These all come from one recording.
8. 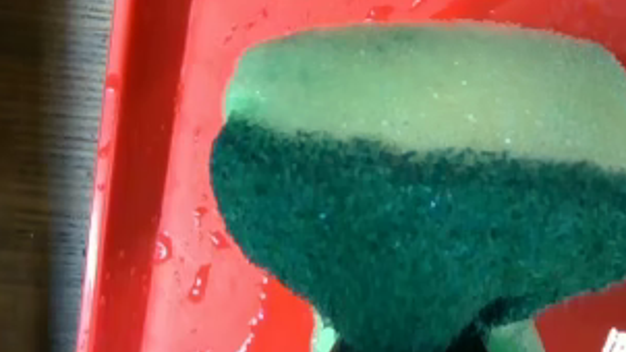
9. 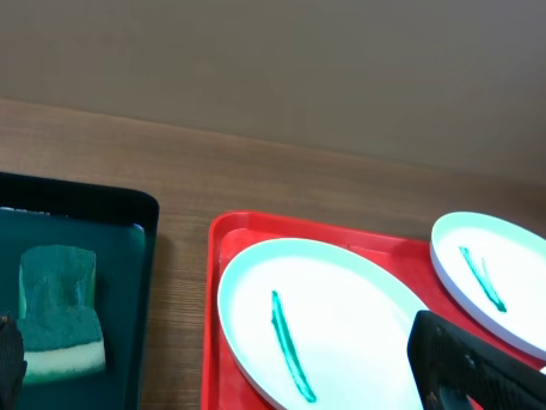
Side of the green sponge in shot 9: left.
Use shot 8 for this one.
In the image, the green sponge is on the right.
